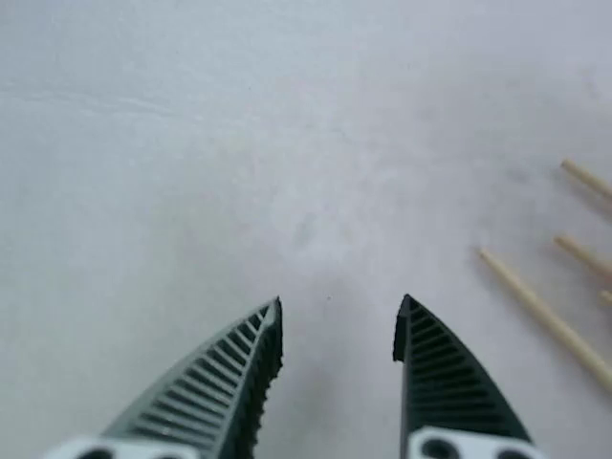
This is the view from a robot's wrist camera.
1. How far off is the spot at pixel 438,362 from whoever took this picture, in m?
Around 0.106 m.
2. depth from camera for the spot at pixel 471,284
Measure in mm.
The camera is 150 mm from the spot at pixel 471,284.
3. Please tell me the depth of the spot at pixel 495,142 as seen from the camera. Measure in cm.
I'd say 16.5 cm.
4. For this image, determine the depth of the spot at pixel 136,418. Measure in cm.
8.6 cm, roughly.
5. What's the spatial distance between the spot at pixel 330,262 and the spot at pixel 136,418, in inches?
About 3.6 in.
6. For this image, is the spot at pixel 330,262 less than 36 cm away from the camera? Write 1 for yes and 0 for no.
1
